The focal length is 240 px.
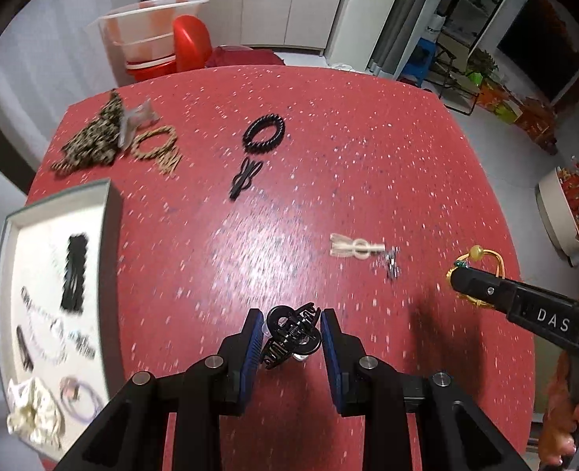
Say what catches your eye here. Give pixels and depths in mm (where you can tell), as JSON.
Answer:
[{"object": "red speckled table", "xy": [329, 161], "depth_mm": 271}, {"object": "braided tan tie", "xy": [155, 142]}, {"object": "white tray", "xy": [108, 236], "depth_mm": 181}, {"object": "cream clip", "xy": [354, 247], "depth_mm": 231}, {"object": "black spiral hair tie", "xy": [263, 133]}, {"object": "leopard scrunchie", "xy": [92, 141]}]

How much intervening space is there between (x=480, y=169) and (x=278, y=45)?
1547 millimetres

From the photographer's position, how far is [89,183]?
18.4 cm

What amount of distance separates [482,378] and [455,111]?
80.29 inches

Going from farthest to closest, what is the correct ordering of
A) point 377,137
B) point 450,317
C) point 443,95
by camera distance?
point 443,95 → point 377,137 → point 450,317

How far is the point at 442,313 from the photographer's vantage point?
21.9 cm

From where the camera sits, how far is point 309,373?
7.20 inches

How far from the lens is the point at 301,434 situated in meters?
0.160

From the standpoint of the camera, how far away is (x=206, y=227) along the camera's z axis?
0.221 m

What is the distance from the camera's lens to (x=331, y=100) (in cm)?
32.3

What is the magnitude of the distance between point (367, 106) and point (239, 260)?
0.992 feet

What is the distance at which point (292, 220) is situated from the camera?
0.770 feet

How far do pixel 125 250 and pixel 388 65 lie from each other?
1.713 meters

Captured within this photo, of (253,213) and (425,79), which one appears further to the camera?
(425,79)

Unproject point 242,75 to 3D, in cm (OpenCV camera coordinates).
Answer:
(-7.5, -25.8, 32.8)

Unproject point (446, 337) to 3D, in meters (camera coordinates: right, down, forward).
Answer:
(0.172, 0.107, 0.209)

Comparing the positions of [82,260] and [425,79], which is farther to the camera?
[425,79]

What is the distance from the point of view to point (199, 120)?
0.275 meters
